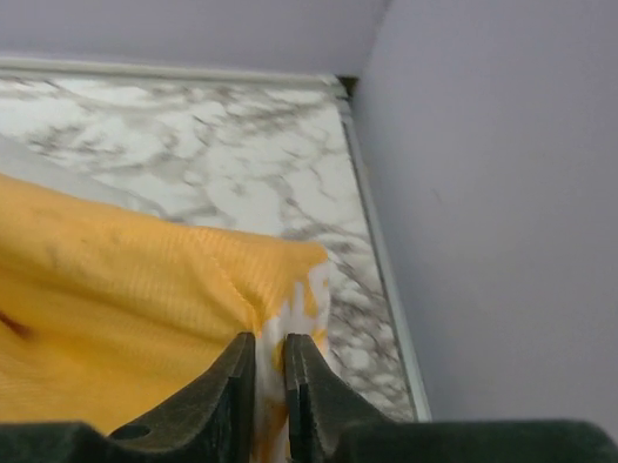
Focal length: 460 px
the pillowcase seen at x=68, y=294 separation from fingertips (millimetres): 75
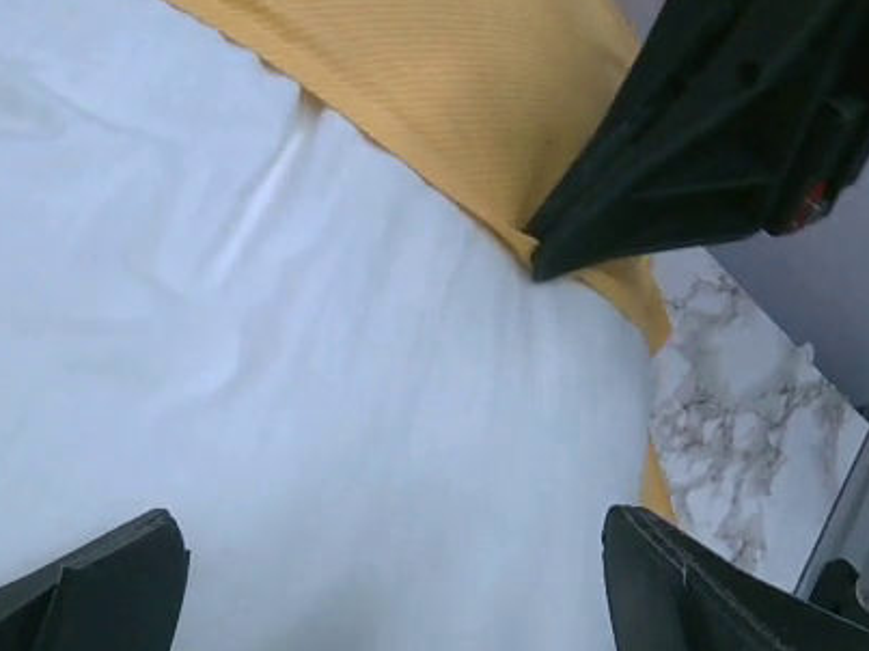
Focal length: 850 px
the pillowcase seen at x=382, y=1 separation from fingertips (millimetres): 179
